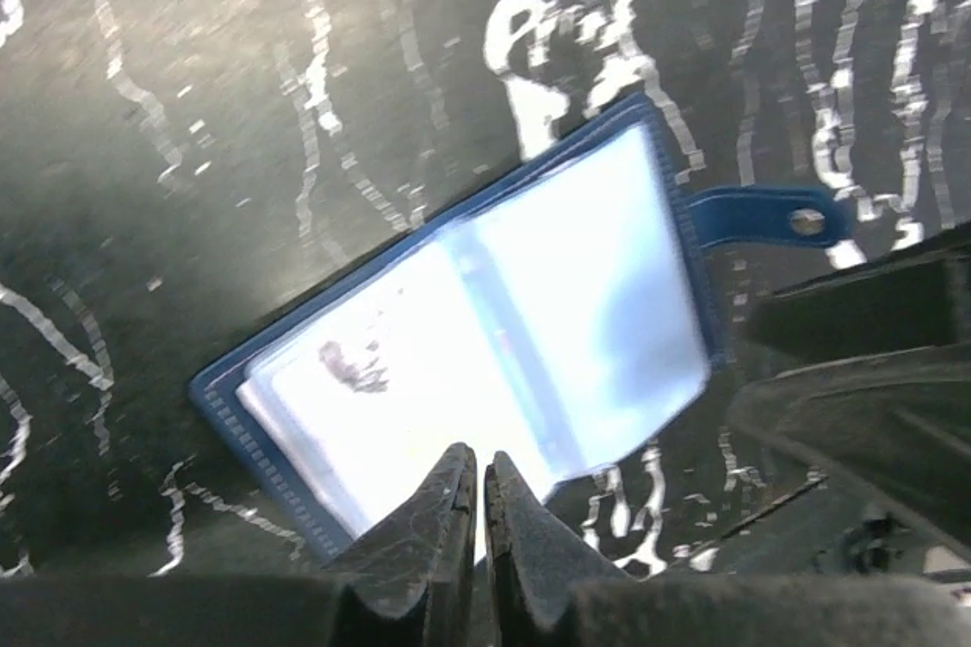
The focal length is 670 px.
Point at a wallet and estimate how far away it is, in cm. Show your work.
Pixel: (516, 338)
Endpoints: (278, 500), (759, 187)
Apparent span = sqrt((759 - 278)^2 + (500 - 187)^2) = 574 px
Real span: about 17.5 cm
Distance from the camera = focal length * real span / apparent span = 670 * 17.5 / 574 = 20.4 cm
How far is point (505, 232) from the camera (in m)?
0.188
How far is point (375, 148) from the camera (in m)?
0.175
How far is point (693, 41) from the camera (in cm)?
21.7
